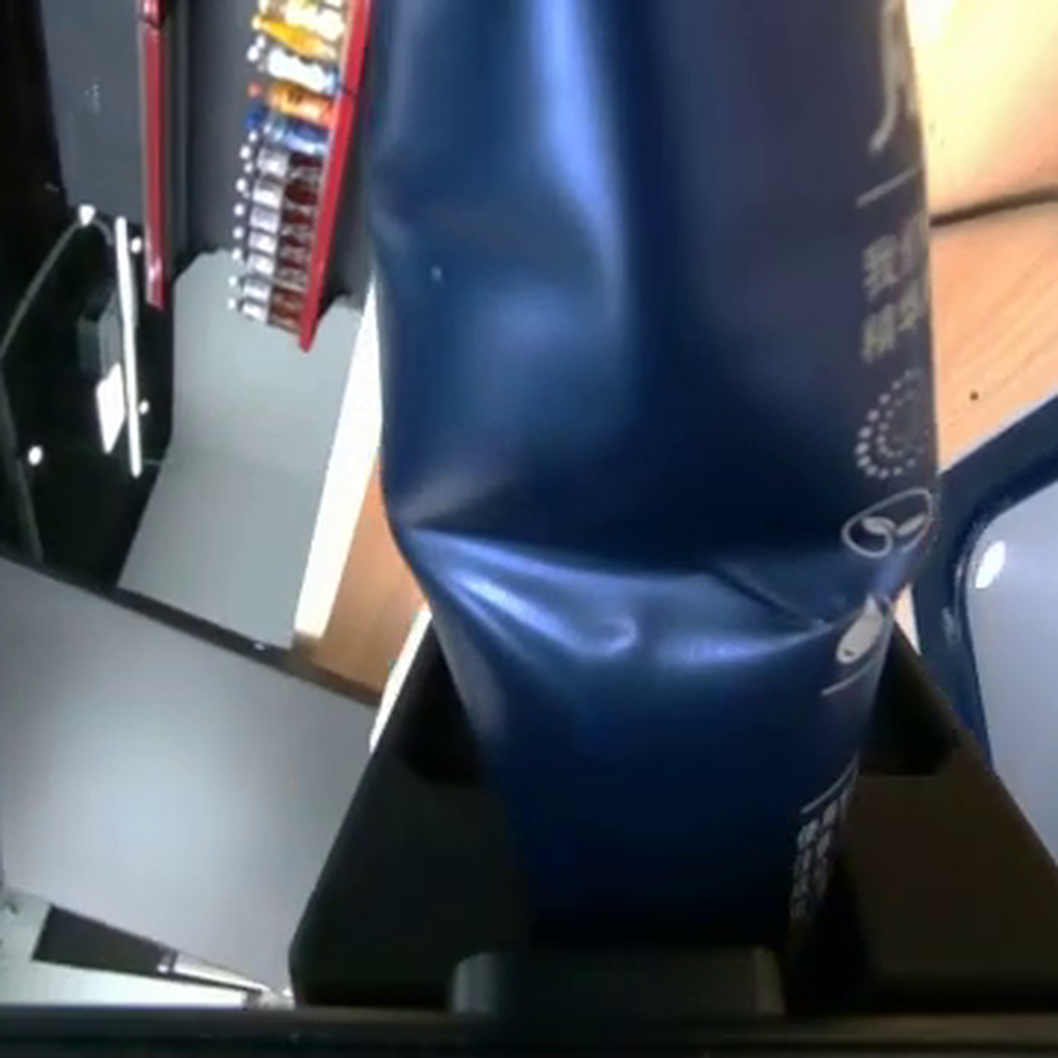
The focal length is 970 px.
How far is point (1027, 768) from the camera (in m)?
0.14
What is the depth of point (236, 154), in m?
2.00
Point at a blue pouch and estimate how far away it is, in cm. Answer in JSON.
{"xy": [650, 221], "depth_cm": 4.7}
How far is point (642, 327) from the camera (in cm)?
5.0
